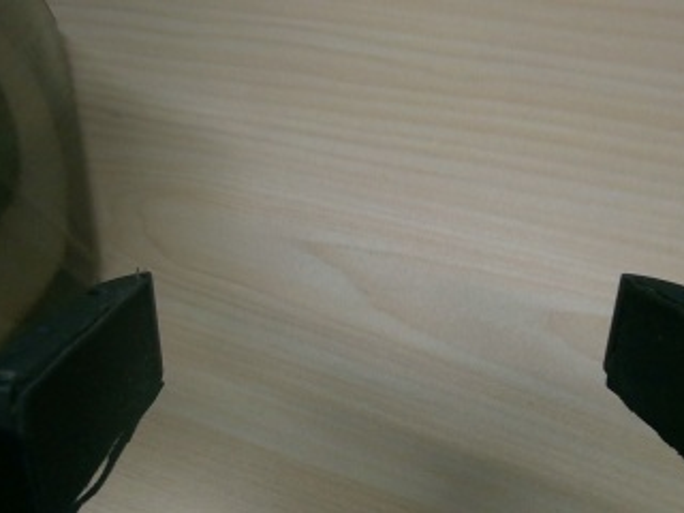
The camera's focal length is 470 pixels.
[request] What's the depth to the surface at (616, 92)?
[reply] It's roughly 0.191 meters from the lens.
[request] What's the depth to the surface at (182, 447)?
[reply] It's roughly 0.144 meters from the lens.
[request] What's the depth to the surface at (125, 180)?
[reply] It's roughly 0.194 meters from the lens.
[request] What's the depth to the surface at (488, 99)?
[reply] It's roughly 0.198 meters from the lens.
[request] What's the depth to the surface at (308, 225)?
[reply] It's roughly 0.176 meters from the lens.
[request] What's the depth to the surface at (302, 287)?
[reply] It's roughly 0.165 meters from the lens.
